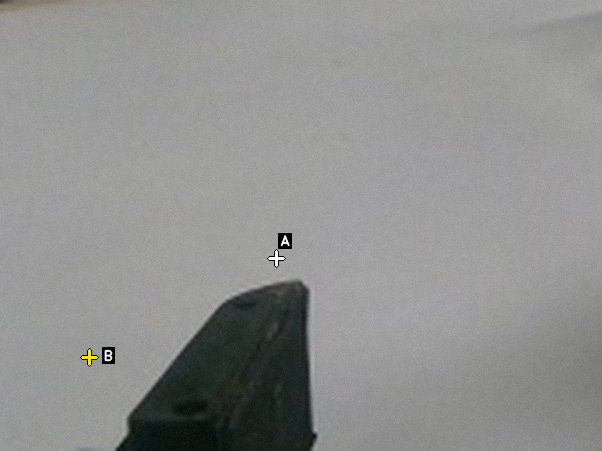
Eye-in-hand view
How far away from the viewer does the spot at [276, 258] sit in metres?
0.326
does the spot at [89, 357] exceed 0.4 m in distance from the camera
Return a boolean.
false
